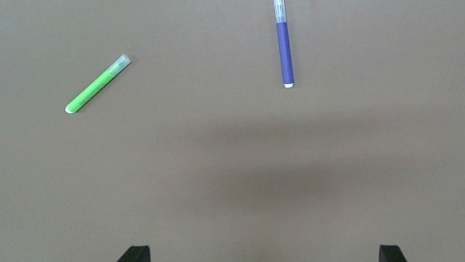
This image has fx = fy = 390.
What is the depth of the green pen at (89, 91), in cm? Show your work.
True size ~ 13.4 cm
Opposite edges: (67, 112), (128, 57)
Size in pixels = sqrt((128 - 67)**2 + (112 - 57)**2) = 82 px
Depth = focal length * true size / size in pixels = 390 * 13.4 / 82 = 63.7 cm
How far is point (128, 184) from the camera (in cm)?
64.0
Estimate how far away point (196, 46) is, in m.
0.59
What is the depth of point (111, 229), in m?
0.66
